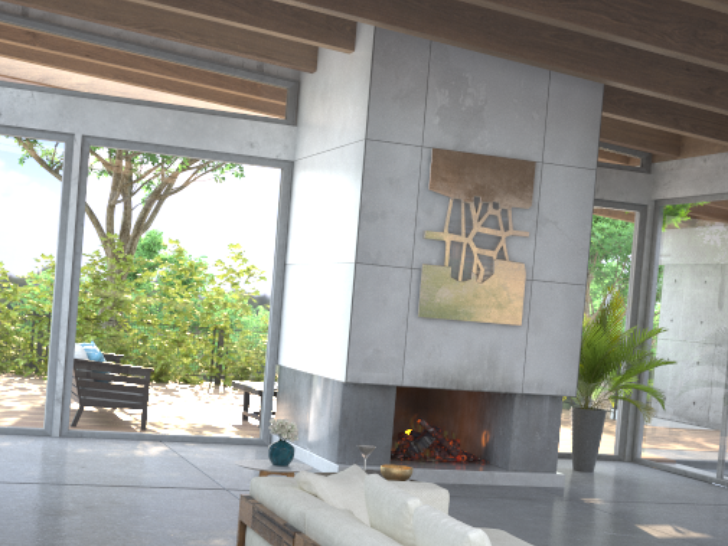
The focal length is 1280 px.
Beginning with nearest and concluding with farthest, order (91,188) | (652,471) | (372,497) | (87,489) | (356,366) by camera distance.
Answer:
(372,497), (87,489), (356,366), (91,188), (652,471)

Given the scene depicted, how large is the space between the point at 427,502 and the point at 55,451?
5022 mm

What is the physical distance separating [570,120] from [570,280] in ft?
4.33

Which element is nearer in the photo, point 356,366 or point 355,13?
point 355,13

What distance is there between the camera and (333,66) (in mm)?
11078

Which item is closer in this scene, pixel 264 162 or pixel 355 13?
pixel 355 13

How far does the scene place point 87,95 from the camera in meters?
11.5

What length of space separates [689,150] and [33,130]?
6215 mm

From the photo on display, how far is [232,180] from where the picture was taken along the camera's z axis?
11932 mm

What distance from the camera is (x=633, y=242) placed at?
43.5 ft

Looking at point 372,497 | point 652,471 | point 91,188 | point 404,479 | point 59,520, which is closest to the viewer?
point 372,497

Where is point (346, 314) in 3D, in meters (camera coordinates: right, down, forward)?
(-0.14, 0.33, 10.13)

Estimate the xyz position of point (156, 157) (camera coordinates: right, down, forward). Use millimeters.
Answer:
(-1872, -1035, 11712)

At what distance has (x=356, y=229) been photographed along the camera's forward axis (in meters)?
10.1

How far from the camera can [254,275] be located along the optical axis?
1200 centimetres

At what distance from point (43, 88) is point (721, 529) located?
22.2 ft

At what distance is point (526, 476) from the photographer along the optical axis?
10.5m

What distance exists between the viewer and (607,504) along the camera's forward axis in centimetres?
977

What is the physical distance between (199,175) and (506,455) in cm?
382

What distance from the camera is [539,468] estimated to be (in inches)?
421

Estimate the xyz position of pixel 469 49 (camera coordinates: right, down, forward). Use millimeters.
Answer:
(803, -1692, 9831)

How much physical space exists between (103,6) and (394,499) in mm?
7305
